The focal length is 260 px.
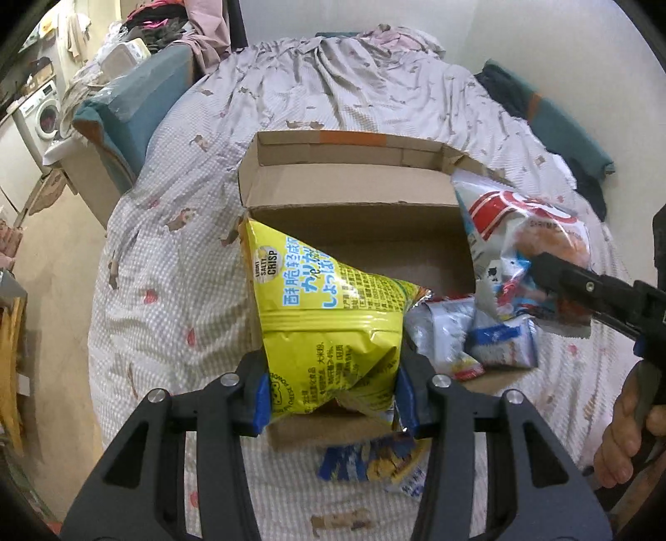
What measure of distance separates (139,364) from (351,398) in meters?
0.278

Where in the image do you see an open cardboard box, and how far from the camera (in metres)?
(354, 208), 0.203 metres

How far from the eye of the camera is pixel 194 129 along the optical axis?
0.394m

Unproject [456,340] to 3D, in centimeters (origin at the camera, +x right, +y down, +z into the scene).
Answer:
(12.0, 7.2, 22.4)

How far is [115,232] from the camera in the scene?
30.0 cm

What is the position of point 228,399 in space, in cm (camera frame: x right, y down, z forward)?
(-3.2, 4.0, 6.5)

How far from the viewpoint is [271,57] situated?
74.2 centimetres

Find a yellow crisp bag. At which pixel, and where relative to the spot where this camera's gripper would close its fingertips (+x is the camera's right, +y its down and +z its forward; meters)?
[329,308], offset (-0.002, -0.021, -0.045)

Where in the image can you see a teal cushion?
[133,104]

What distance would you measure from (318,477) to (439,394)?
223mm

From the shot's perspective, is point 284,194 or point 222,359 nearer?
point 284,194

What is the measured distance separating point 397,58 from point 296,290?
1.271m

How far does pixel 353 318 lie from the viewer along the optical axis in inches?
3.37

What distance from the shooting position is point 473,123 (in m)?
0.620

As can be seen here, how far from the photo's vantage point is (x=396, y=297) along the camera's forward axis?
0.328 ft

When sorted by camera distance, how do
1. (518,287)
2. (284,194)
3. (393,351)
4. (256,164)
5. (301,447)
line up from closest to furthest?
1. (393,351)
2. (518,287)
3. (301,447)
4. (284,194)
5. (256,164)

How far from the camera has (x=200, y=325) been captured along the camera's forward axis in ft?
0.826

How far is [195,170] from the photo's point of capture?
0.371 m

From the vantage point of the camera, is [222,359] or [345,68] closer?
[222,359]

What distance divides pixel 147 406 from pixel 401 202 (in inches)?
8.39
